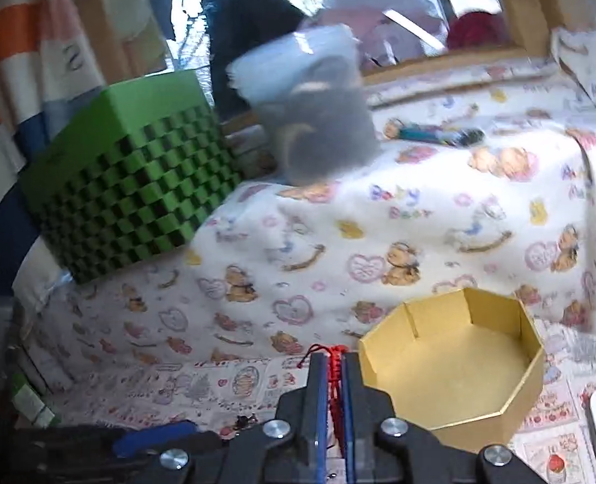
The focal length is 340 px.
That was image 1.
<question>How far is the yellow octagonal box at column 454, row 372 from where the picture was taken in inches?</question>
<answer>about 8.0 inches</answer>
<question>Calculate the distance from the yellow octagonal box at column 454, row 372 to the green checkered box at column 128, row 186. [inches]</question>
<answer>about 10.7 inches</answer>
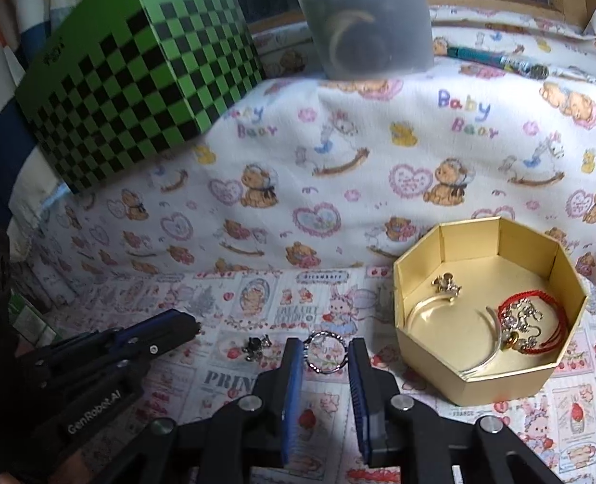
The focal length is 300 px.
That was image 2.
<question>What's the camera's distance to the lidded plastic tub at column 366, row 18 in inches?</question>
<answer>about 5.1 inches</answer>
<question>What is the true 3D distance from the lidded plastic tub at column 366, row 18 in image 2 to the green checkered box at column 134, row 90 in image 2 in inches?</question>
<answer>about 5.6 inches</answer>
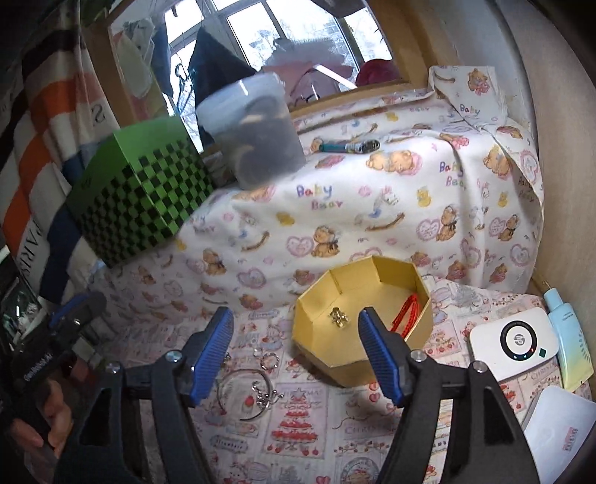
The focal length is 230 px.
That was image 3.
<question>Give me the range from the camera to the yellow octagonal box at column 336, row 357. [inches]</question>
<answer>about 7.5 inches</answer>
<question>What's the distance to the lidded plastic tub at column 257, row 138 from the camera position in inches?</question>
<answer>about 7.5 inches</answer>
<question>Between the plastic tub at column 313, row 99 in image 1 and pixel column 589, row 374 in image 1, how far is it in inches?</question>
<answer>about 10.7 inches</answer>
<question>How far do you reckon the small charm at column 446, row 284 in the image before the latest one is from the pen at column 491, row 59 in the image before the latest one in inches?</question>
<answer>about 6.4 inches</answer>
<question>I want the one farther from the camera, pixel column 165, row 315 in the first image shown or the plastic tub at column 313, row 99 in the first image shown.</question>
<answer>pixel column 165, row 315 in the first image shown</answer>
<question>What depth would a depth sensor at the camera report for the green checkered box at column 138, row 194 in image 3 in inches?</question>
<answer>about 7.3 inches</answer>
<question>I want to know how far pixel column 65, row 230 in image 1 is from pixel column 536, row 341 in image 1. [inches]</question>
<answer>about 15.1 inches</answer>
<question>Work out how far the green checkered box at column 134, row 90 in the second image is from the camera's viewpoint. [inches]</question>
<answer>about 5.7 inches</answer>
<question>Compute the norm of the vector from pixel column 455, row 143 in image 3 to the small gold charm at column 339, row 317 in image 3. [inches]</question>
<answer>about 7.9 inches</answer>
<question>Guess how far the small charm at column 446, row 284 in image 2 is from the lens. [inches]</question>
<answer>about 7.3 inches</answer>
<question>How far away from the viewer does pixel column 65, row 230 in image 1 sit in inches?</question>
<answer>about 10.3 inches</answer>
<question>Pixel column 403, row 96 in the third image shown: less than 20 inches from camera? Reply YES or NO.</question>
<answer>YES</answer>
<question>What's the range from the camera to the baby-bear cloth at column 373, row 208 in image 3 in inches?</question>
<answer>about 7.5 inches</answer>
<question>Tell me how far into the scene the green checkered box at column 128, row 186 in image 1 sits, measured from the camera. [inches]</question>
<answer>about 8.7 inches</answer>
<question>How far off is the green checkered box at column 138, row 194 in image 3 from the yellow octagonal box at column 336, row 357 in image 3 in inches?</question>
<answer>about 9.9 inches</answer>
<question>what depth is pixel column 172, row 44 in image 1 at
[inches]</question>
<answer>about 25.1 inches</answer>
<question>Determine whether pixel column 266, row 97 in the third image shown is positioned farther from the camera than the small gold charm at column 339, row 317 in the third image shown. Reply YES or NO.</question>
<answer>NO</answer>
